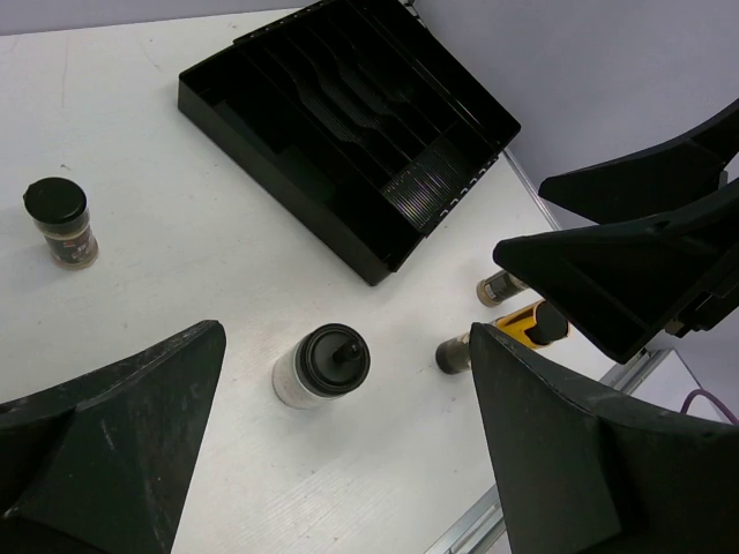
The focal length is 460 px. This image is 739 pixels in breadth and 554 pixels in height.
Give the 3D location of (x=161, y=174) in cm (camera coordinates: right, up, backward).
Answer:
(-22.0, 11.7, -49.6)

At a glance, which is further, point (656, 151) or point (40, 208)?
point (40, 208)

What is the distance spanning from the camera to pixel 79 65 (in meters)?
0.503

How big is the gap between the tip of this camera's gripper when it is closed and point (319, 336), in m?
0.241

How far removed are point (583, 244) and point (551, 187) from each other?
0.098 meters

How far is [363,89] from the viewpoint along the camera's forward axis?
0.645 meters

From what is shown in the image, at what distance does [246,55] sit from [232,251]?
24.0cm

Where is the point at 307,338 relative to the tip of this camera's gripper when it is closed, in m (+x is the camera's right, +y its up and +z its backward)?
(-0.040, -0.032, -0.238)

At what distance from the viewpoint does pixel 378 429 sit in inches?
19.37

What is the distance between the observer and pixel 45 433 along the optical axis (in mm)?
68

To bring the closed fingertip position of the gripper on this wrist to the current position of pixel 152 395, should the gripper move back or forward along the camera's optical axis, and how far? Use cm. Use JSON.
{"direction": "back", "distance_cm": 4.8}

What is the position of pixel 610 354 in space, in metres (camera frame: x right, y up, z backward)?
(0.124, -0.036, -0.223)

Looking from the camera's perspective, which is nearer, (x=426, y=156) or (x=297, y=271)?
(x=297, y=271)

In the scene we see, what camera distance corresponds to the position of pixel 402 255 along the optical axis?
529 mm

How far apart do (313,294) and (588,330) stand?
338 millimetres

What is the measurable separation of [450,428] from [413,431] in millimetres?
49

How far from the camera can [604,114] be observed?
2.162ft

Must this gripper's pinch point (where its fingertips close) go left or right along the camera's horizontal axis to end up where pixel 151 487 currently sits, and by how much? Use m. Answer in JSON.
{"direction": "left", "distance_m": 0.042}

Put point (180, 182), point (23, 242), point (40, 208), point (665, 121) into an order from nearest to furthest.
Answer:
point (40, 208) < point (23, 242) < point (180, 182) < point (665, 121)

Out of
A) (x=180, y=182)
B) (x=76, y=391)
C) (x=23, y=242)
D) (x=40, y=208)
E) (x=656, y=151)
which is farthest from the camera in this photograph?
(x=180, y=182)

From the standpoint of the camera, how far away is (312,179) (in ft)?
1.862

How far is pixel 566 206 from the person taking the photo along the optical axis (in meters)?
0.292

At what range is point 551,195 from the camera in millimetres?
293

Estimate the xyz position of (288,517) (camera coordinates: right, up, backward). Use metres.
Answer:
(-0.069, -0.224, -0.427)

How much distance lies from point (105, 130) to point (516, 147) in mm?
630

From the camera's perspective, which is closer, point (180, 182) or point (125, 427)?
point (125, 427)

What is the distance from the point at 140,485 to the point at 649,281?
20.5 centimetres
